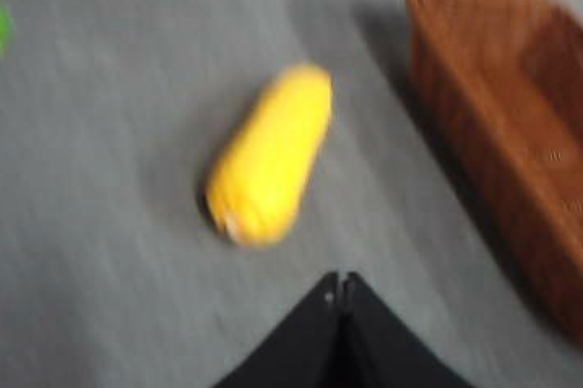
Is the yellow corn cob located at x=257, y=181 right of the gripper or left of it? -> Left.
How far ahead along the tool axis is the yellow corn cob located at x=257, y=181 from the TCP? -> Approx. 21.7 cm.
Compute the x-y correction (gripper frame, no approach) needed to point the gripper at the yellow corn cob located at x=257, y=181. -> 4.1 cm left / 6.9 cm down.
